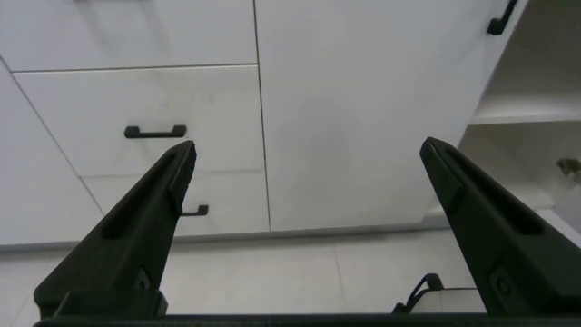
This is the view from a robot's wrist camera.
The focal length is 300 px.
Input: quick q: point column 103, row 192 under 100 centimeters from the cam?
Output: yes
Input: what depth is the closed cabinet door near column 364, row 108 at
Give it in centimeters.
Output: approx. 52 centimeters
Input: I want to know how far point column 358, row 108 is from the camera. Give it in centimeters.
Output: approx. 52 centimeters
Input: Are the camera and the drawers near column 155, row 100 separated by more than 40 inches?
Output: no
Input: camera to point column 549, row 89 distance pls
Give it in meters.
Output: approx. 0.66 meters
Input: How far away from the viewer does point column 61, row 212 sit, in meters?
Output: approx. 0.63 meters
